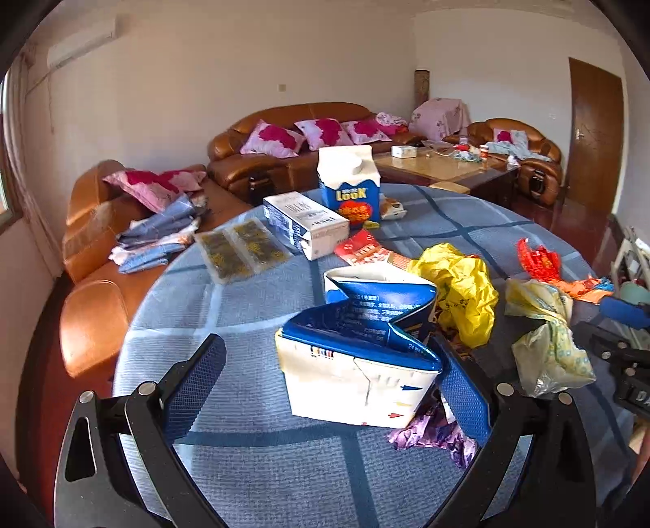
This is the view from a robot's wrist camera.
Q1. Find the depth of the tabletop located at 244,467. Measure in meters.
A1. Around 0.105 meters.

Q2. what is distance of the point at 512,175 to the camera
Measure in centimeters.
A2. That's 131.8 centimeters.

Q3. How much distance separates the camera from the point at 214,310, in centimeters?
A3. Estimated at 21.8 centimeters.

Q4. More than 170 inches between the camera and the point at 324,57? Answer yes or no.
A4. No

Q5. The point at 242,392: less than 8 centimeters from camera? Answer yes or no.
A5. No

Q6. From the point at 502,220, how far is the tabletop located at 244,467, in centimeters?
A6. Somewhere around 42.2 centimeters.

